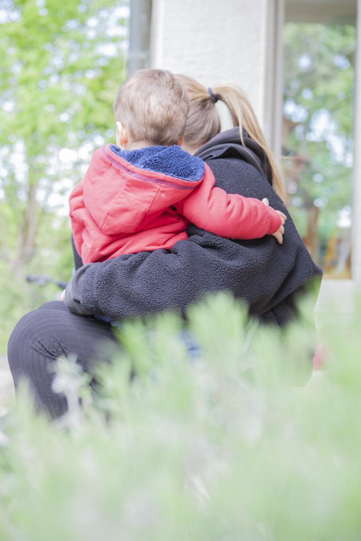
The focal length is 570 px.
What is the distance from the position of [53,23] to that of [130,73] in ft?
18.3

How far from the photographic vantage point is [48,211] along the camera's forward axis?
8.88 metres

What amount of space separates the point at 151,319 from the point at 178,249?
0.21 metres

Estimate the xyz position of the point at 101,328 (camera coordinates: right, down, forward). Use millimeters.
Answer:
(-233, 170, 1670)

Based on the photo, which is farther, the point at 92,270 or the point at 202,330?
the point at 92,270

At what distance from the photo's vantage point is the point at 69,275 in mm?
7598

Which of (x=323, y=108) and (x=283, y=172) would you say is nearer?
(x=283, y=172)

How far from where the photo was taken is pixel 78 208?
1803 mm

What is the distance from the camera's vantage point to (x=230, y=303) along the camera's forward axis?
22.2 inches

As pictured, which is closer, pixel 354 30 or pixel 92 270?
pixel 92 270

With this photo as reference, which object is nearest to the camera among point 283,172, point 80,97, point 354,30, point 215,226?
point 215,226

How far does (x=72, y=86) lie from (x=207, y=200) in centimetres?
698

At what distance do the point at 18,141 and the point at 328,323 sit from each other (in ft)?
27.7

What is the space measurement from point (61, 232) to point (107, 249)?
715 cm

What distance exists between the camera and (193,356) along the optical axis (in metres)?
1.45

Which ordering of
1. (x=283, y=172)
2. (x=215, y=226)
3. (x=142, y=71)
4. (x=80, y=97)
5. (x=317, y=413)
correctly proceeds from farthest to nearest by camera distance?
(x=80, y=97)
(x=283, y=172)
(x=142, y=71)
(x=215, y=226)
(x=317, y=413)

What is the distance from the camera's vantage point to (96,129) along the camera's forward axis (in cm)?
804

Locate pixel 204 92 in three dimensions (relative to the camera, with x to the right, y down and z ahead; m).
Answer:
(0.09, -0.64, 2.04)

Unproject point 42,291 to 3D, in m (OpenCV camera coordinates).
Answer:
(-1.56, 0.23, 6.46)

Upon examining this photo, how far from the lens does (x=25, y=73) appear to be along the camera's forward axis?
7754mm

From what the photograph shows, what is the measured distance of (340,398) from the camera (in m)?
0.44

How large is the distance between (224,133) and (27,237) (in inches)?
296

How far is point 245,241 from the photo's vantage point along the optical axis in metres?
1.63
